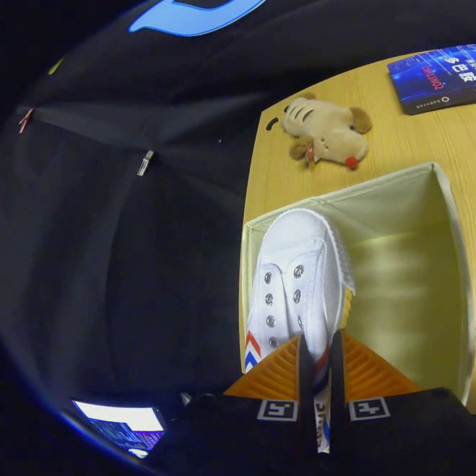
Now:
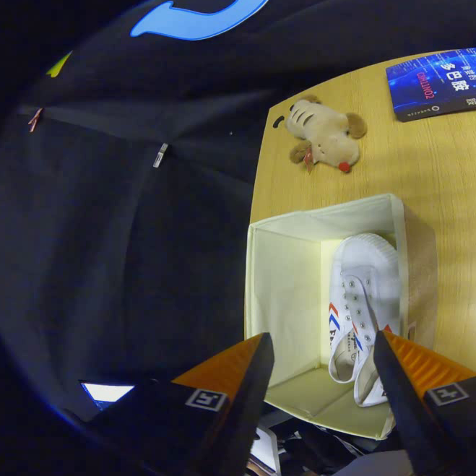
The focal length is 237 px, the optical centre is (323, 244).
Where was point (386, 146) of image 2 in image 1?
[395, 140]
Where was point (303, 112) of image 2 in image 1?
[301, 108]
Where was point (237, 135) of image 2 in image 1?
[226, 142]
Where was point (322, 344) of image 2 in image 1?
hidden
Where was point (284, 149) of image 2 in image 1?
[281, 149]
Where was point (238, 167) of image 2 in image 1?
[226, 176]
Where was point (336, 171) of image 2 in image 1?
[341, 168]
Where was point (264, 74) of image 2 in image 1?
[257, 75]
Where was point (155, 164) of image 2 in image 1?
[140, 172]
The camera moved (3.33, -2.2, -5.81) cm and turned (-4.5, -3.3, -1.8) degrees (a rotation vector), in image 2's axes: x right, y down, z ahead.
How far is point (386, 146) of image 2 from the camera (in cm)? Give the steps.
Same point in image 1: (395, 140)
Lens distortion: too large to triangulate
Depth by eye ~ 39.1 cm
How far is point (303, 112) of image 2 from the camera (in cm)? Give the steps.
Same point in image 1: (301, 108)
Lens distortion: too large to triangulate
Depth by eye ~ 44.8 cm
